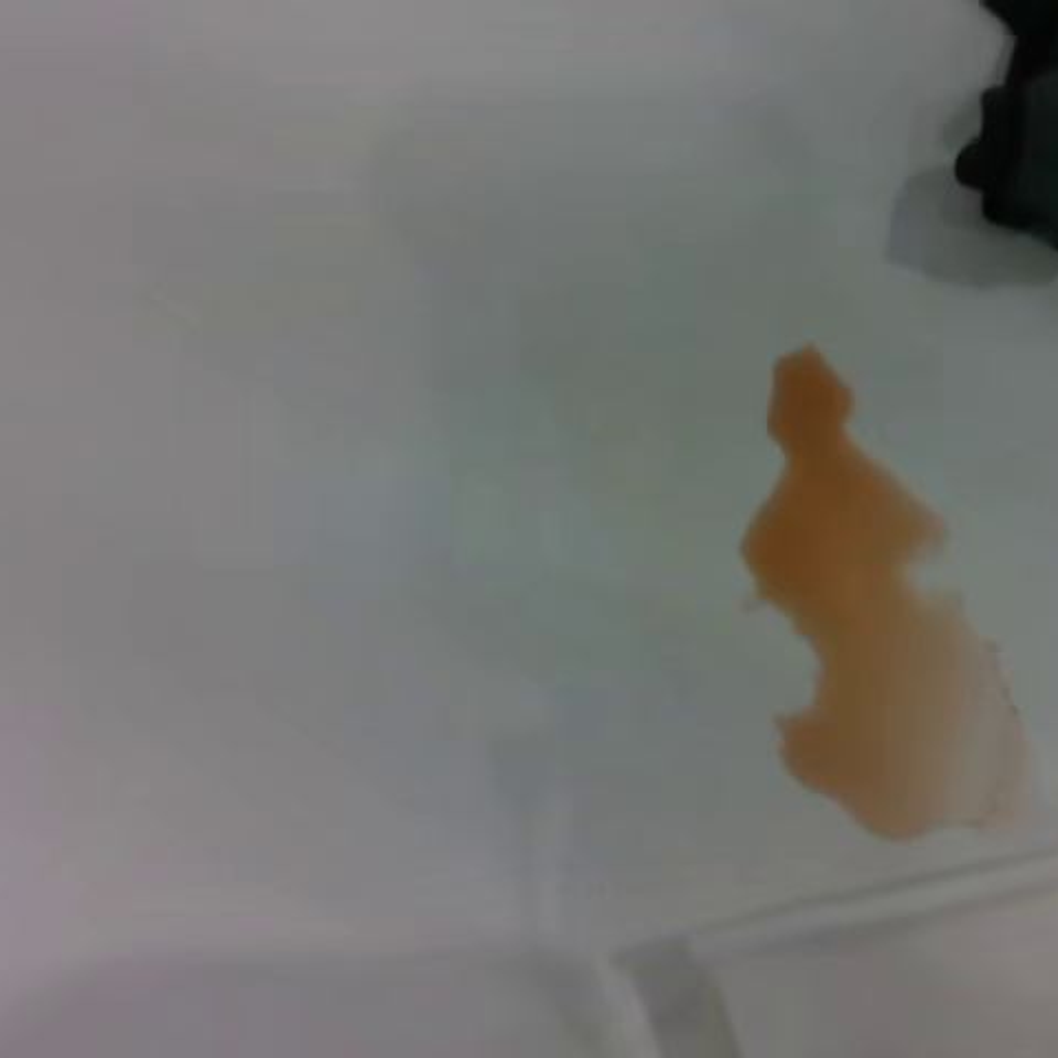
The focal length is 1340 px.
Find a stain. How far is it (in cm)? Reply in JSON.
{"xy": [909, 737], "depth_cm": 27.1}
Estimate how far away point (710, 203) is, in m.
0.32
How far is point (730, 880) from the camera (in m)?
0.26
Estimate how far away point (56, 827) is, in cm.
25.0
